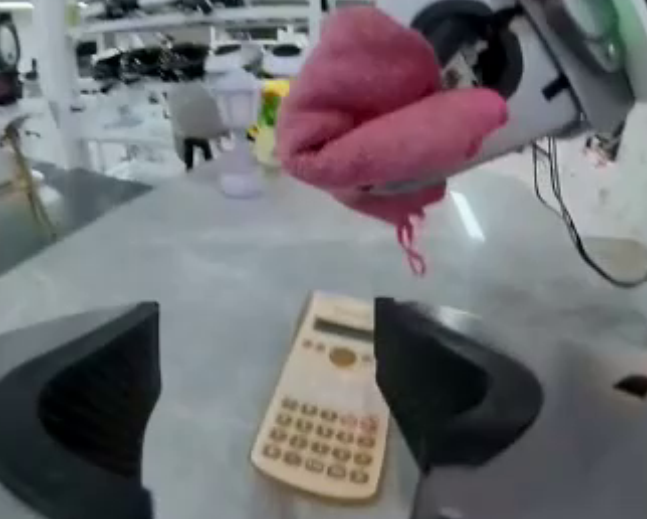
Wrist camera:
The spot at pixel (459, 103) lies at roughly 10 centimeters from the camera.
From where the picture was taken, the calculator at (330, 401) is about 20 centimeters away.
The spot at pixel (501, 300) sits 31 centimeters from the camera.
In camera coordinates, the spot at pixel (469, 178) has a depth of 58 centimeters.
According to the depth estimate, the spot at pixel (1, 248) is 115 centimeters from the camera.
